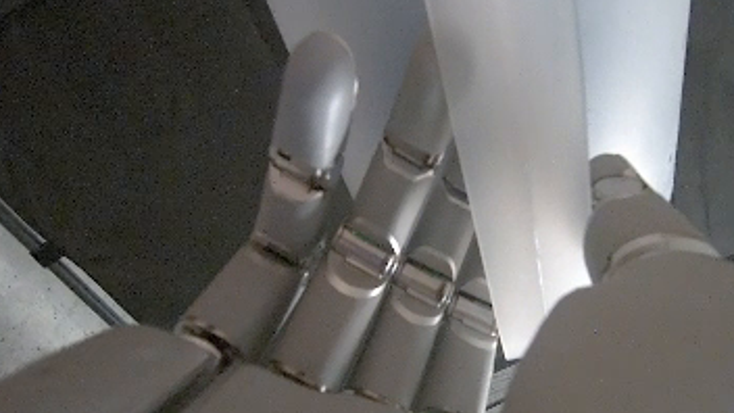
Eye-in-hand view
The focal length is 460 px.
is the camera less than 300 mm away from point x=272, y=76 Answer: Nope
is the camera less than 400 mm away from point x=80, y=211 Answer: Nope
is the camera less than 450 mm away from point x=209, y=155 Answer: Nope
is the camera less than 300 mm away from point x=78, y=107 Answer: Nope
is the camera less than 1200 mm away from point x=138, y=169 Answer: Yep
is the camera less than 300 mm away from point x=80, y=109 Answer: Nope
